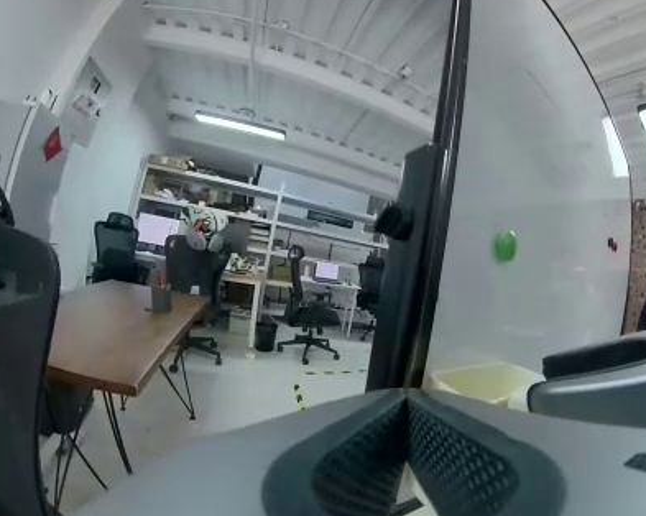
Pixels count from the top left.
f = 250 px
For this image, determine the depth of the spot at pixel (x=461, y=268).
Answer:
~0.19 metres
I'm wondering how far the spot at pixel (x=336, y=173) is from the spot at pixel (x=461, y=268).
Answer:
~4.58 metres
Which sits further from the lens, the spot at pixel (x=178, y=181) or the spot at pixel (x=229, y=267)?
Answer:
the spot at pixel (x=178, y=181)
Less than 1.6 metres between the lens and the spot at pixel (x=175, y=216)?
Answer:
no
